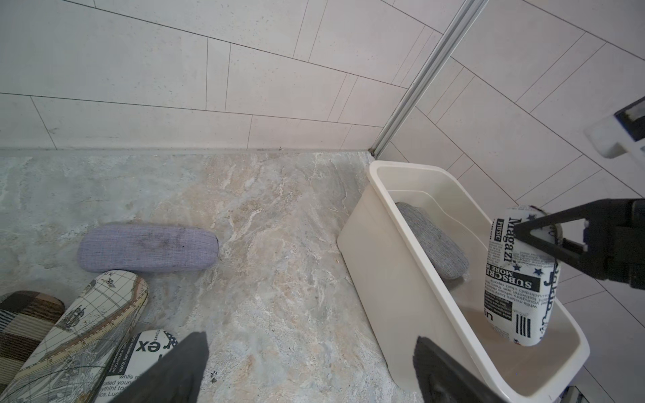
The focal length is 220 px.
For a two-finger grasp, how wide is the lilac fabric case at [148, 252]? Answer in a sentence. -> In reality, the lilac fabric case at [148, 252] is 6.3 centimetres wide.
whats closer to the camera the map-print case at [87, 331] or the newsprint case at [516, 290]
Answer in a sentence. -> Between the map-print case at [87, 331] and the newsprint case at [516, 290], the one more in the foreground is the map-print case.
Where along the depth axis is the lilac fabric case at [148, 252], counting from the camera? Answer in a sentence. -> The camera is separated from the lilac fabric case at [148, 252] by 29.0 centimetres.
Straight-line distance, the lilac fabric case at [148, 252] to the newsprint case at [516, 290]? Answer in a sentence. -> As the crow flies, the lilac fabric case at [148, 252] to the newsprint case at [516, 290] is 46.4 centimetres.
